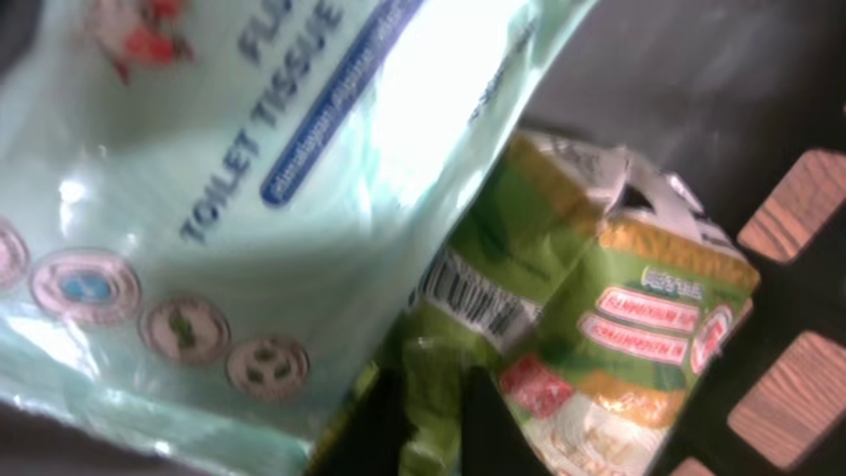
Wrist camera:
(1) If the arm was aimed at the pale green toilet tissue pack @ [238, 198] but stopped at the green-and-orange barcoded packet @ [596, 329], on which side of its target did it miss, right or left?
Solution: right
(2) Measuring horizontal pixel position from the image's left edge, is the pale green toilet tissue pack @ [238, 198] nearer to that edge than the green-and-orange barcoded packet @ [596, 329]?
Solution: yes
